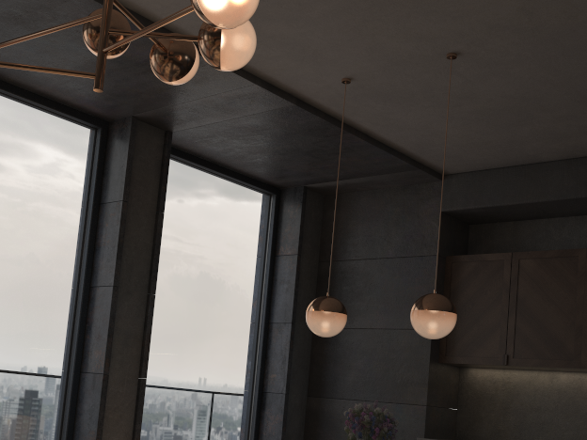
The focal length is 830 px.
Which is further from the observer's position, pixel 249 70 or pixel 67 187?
pixel 67 187

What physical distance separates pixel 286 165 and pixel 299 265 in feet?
3.03

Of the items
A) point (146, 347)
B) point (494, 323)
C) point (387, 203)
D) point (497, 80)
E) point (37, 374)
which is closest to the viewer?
point (497, 80)

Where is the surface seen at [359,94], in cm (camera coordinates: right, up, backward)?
(41, 77, -529)

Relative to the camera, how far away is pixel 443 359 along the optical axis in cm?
655

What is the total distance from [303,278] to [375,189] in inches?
38.7

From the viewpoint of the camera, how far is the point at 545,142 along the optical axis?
19.2ft

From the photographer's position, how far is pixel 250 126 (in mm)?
5887

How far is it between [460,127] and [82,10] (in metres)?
2.62

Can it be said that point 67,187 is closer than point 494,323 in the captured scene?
Yes

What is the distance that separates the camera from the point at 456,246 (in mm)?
6906

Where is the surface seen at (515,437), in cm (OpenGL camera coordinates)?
(173, -169, -638)

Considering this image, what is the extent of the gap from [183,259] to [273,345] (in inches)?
46.4

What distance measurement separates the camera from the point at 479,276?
653 cm

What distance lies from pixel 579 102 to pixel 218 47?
10.2 feet

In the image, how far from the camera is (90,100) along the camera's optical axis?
5637 millimetres

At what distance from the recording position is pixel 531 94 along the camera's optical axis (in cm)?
507

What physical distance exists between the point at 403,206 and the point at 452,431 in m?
1.89

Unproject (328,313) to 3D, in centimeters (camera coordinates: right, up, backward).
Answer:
(20, -53, -465)

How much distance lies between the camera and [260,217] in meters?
7.26

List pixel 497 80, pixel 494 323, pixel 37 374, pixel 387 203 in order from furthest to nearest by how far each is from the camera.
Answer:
pixel 387 203 > pixel 494 323 > pixel 37 374 > pixel 497 80

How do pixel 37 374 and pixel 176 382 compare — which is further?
pixel 176 382

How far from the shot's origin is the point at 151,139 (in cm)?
603
